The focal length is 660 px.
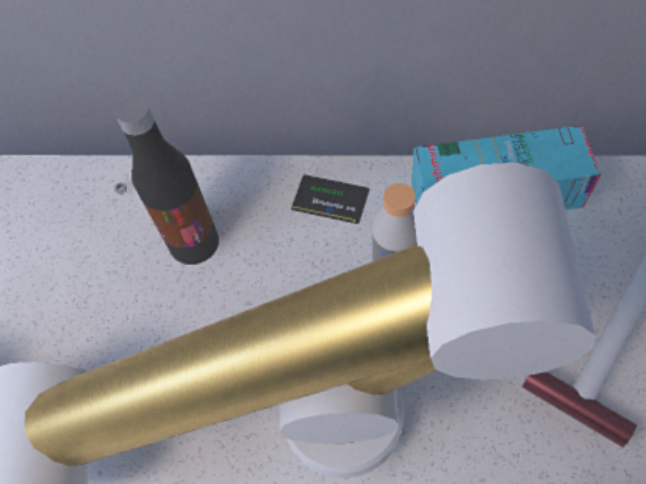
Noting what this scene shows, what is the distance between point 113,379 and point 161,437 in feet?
0.19

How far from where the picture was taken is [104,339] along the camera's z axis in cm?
73.2

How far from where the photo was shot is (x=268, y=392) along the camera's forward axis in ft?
1.47

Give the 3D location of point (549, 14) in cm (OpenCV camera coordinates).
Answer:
(35.1, -35.0, 103.5)

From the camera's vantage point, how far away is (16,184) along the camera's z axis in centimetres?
84.8

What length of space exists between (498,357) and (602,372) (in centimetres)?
32.5

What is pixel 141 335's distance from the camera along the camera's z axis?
73.1 centimetres

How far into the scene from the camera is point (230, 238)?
787mm

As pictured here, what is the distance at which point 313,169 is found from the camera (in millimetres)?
831

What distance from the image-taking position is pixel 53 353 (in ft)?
2.39

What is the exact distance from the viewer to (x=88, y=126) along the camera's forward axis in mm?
1322

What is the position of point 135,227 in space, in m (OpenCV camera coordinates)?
(-0.226, -0.016, 0.804)

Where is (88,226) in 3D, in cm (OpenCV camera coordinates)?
(-28.4, -1.8, 80.9)

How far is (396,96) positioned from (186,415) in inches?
33.79

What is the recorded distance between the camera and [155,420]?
1.597 feet
